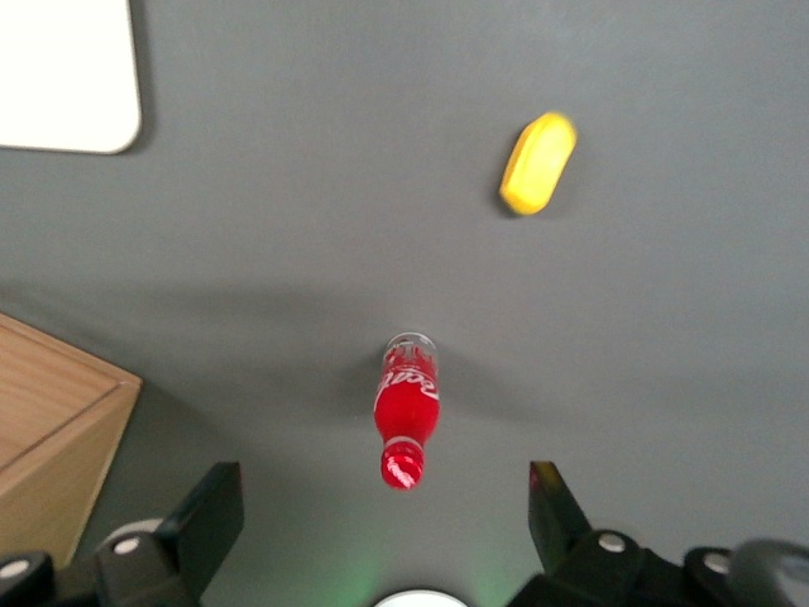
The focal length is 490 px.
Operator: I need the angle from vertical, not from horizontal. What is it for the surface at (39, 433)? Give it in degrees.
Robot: 1 deg
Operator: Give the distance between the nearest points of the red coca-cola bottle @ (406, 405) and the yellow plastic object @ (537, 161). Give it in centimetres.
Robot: 14 cm
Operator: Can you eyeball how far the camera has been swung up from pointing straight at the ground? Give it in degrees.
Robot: 17 deg
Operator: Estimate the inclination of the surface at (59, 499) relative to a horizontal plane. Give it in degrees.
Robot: 88 deg
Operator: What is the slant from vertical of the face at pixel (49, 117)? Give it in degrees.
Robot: 90 deg
